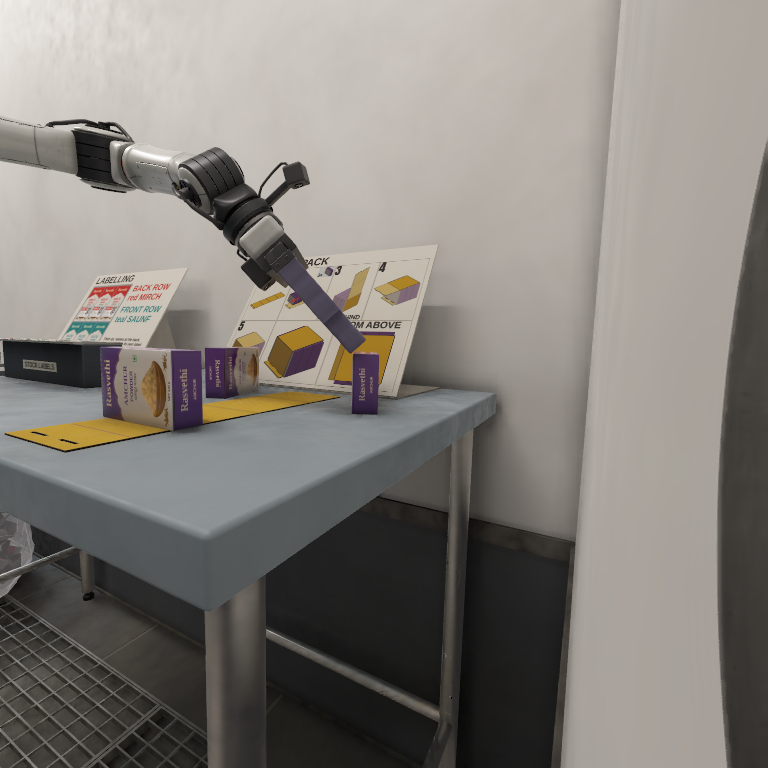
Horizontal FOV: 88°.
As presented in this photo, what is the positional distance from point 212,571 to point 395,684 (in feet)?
3.07

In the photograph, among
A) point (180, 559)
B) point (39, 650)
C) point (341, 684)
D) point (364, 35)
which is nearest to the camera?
point (180, 559)

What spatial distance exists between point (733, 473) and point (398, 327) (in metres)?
0.46

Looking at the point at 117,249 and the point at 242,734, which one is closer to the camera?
the point at 242,734

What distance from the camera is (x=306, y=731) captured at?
3.146 feet

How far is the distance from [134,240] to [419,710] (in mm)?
1448

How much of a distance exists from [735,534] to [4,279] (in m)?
2.33

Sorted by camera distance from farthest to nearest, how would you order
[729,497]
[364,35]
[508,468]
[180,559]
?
[364,35] → [508,468] → [729,497] → [180,559]

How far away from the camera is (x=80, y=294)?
4.503 feet

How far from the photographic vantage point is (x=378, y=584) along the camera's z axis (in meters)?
0.89

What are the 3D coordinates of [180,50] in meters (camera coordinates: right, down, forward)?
(-0.544, -0.891, 1.052)

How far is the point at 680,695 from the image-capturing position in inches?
0.69

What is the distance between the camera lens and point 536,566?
73.0 cm

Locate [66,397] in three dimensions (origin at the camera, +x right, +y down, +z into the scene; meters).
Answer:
(-0.437, 0.019, 0.541)

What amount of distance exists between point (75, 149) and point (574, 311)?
82.6 centimetres

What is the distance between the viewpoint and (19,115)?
1.47m

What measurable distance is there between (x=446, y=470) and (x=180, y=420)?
557 millimetres

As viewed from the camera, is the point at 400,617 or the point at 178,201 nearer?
the point at 400,617

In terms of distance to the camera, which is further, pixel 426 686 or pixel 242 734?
pixel 426 686

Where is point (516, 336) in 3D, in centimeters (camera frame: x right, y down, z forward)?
(24.1, -8.7, 71.7)

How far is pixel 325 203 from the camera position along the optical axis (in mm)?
882

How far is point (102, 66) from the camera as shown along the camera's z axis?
1212mm

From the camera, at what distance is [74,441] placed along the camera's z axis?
1.035 ft
